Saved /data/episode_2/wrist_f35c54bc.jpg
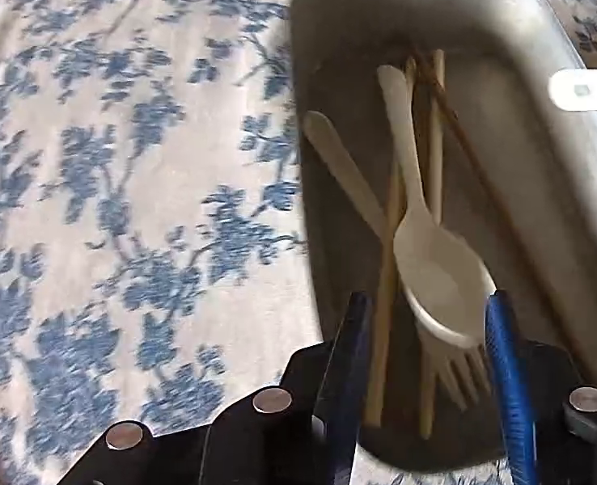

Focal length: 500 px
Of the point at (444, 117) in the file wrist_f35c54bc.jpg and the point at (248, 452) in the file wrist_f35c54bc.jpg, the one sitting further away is the point at (444, 117) in the file wrist_f35c54bc.jpg.
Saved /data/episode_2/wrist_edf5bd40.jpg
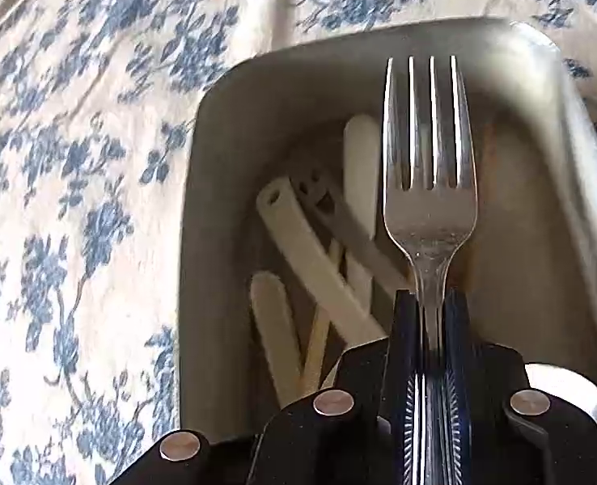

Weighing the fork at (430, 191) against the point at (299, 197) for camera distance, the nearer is the fork at (430, 191).
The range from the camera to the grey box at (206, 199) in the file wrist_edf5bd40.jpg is 16.0 cm.
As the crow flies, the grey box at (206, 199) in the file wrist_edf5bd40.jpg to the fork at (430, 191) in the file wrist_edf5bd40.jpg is 7.1 cm.
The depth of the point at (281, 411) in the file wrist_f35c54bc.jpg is 8.5 cm.
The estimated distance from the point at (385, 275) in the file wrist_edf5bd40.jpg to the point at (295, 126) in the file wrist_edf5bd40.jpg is 6.9 cm.
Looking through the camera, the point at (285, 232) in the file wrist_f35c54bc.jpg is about 21.5 cm away.
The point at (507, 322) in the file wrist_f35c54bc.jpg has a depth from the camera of 10.0 cm.
